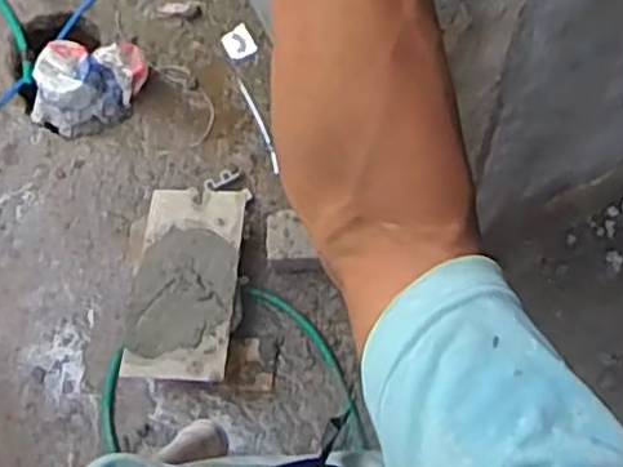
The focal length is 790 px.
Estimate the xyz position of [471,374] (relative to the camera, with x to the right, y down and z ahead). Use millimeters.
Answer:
(60, 53, 294)

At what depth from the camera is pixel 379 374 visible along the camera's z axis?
0.320 meters

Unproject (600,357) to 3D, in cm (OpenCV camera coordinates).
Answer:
(55.2, 23.8, 148.2)

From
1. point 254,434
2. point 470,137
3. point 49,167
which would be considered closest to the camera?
point 470,137

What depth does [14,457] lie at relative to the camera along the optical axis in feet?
5.164

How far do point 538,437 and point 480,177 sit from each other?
878mm

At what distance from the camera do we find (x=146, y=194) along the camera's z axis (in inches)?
68.88

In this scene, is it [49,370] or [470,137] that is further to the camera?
[49,370]

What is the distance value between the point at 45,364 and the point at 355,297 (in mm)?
1401

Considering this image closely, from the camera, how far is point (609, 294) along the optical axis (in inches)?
59.58

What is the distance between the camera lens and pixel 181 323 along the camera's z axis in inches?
59.81

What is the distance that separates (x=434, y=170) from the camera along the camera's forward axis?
1.089 feet

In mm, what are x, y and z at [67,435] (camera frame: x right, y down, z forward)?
(-477, 395, 1570)

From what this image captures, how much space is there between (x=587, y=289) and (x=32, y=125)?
4.181ft

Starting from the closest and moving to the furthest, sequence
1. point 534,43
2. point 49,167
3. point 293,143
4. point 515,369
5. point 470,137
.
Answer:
point 515,369, point 293,143, point 534,43, point 470,137, point 49,167

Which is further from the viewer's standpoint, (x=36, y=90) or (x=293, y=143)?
(x=36, y=90)

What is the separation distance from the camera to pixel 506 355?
298mm

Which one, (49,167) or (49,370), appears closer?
(49,370)

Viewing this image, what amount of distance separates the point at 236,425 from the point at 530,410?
1311 millimetres

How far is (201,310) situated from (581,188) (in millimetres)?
775

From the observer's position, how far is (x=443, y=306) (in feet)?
1.027

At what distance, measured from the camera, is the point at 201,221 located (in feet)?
5.293

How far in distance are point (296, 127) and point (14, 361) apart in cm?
145.7
